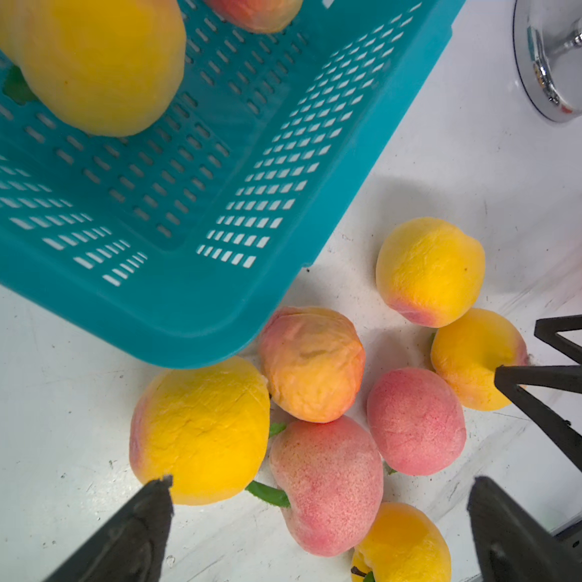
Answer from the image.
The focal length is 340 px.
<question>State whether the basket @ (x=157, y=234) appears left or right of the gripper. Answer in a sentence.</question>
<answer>The side of the gripper that the basket is on is the left.</answer>
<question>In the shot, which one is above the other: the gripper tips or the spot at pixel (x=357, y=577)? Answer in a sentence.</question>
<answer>The gripper tips appear above the spot at pixel (x=357, y=577) in the shot.</answer>
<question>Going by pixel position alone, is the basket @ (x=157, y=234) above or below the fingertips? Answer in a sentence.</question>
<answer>The basket @ (x=157, y=234) appears above the fingertips in the picture.</answer>
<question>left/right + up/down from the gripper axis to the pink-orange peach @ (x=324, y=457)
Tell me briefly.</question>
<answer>You'd move 7 mm right and 83 mm down.</answer>
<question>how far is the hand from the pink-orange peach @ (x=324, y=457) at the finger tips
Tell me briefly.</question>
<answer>The pink-orange peach @ (x=324, y=457) sits 116 mm from the gripper's fingertips.</answer>
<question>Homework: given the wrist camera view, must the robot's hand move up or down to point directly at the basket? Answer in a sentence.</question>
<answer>Per the wrist feed, pointing the jaws at the basket needs a move up.</answer>
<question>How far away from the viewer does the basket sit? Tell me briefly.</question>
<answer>The basket sits 207 mm from the camera.</answer>
